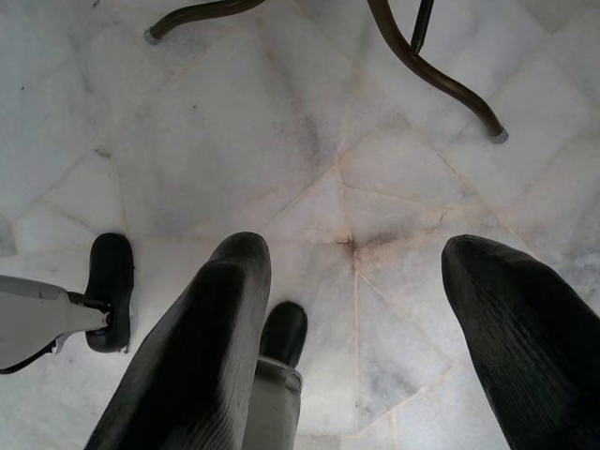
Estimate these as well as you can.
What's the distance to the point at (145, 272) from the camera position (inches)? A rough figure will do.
Roughly 26 in from the viewpoint.
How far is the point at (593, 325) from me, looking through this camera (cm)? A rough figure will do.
Roughly 6 cm.
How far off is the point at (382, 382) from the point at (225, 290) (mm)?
632 mm or so.
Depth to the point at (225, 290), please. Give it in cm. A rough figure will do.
Roughly 7 cm.
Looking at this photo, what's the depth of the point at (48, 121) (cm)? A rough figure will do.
It's about 68 cm away.
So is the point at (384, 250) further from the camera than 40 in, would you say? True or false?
false
